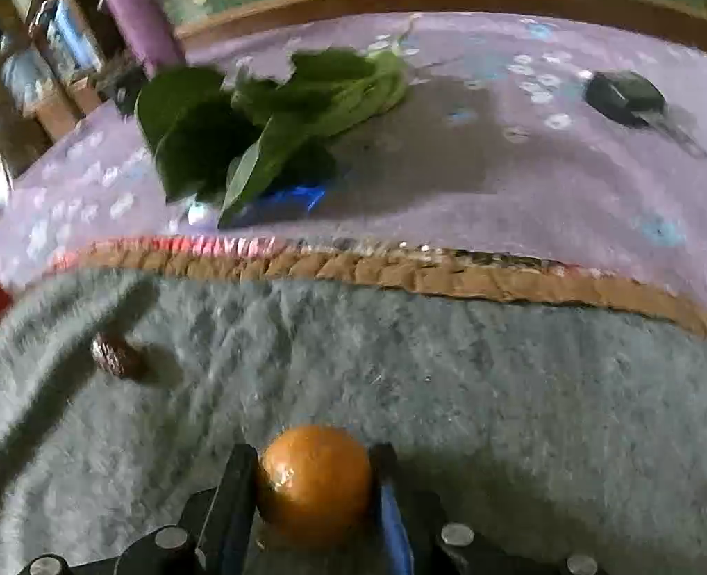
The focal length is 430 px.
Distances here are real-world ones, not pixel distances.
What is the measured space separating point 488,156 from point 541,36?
0.27 meters

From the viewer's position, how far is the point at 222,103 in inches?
8.40

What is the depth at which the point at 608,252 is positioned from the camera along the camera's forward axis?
0.16m

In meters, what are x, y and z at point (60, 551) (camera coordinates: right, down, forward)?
(-0.109, 0.096, 0.109)

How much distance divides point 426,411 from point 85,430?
0.451 feet

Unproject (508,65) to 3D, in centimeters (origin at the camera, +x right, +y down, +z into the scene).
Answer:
(13.7, -19.6, 32.0)

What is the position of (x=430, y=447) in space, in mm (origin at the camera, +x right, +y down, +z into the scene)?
(24, 47, 120)

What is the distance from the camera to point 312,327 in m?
0.16

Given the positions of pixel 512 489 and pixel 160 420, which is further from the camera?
pixel 160 420

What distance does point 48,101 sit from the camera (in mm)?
1211

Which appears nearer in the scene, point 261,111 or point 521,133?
point 261,111

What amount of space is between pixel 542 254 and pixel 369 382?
0.299 ft

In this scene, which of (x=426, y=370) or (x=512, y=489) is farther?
(x=426, y=370)

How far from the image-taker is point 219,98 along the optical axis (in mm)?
212

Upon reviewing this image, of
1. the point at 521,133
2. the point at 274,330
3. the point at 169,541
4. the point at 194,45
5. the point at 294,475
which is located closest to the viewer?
the point at 169,541

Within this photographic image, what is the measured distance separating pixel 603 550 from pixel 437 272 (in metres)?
0.11

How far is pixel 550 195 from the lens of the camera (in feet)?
0.63

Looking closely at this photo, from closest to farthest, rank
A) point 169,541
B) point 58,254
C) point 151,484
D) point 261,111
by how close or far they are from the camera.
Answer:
point 169,541, point 151,484, point 261,111, point 58,254

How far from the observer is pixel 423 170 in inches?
8.74

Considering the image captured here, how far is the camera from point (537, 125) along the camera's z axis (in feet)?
0.79

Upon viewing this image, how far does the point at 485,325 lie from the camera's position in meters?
0.14

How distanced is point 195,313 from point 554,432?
14.5 cm

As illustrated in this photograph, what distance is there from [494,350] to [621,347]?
1.77 inches
